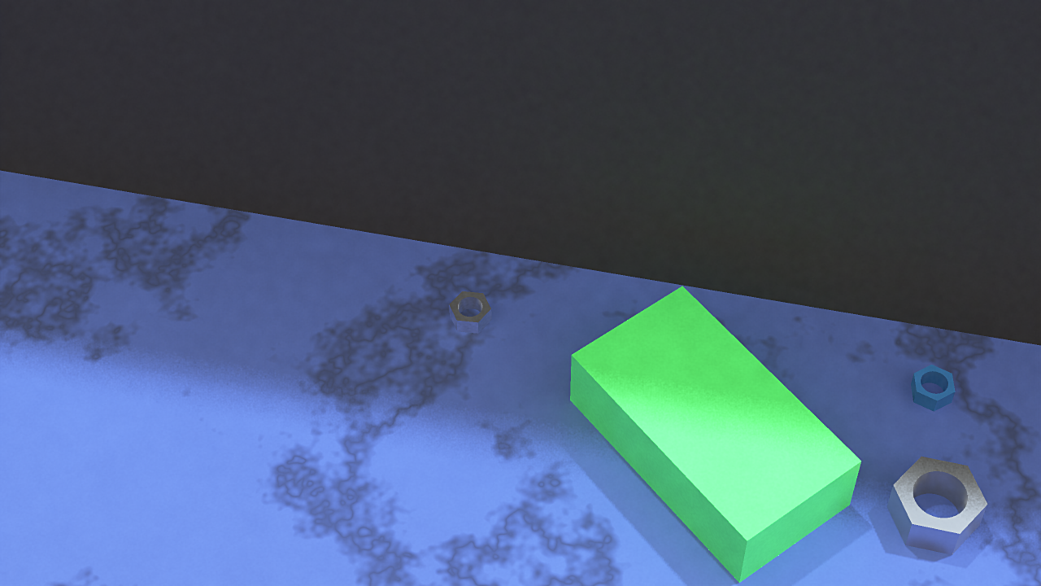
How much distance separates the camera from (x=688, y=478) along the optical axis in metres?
0.421

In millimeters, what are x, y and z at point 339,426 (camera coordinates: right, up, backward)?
(-45, -34, -454)

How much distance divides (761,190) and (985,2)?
0.267 feet

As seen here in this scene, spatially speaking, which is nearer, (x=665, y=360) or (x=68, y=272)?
(x=665, y=360)

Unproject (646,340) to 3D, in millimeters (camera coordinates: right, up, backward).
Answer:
(31, -12, -445)

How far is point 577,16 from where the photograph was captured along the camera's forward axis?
41.2 centimetres

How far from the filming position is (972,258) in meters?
0.447

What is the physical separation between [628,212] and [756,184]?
36 millimetres

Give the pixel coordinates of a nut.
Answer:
(946,486)

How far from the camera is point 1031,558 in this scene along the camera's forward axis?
429 mm

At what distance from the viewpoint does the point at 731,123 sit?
0.428 m

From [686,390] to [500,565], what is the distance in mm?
61

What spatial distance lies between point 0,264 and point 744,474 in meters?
0.208

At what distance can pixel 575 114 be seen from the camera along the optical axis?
0.438m

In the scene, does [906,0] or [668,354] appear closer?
[906,0]

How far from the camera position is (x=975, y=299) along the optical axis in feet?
1.505

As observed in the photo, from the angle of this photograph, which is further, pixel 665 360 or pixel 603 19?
pixel 665 360

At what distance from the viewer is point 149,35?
1.473 feet
